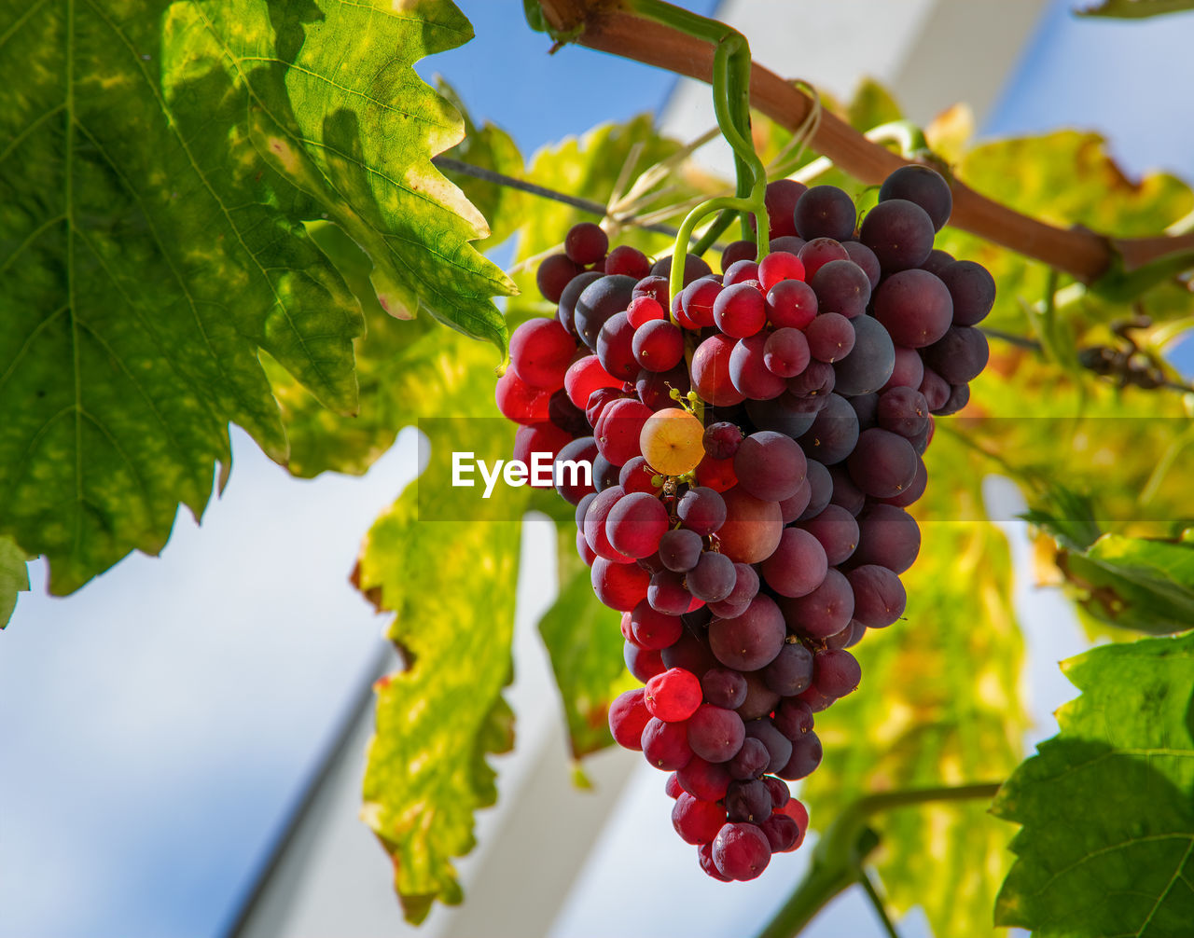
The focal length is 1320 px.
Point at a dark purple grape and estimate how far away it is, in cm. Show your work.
Location: (749, 636)
Opposite edges: (716, 657), (781, 613)
Apparent span = √((781 − 716)² + (657 − 613)²) = 78 px
Actual span ≈ 1.7 cm
Depth = focal length × actual span / apparent span = 1320 × 1.7 / 78 = 28.8 cm
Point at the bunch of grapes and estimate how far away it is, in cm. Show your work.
Location: (750, 476)
Opposite edges: (702, 868), (793, 186)
Apparent span = √((793 − 702)² + (868 − 186)²) = 688 px
Actual span ≈ 15.6 cm
Depth = focal length × actual span / apparent span = 1320 × 15.6 / 688 = 29.9 cm
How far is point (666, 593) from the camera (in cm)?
29.1
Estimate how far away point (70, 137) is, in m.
0.357
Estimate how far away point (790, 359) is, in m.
0.283
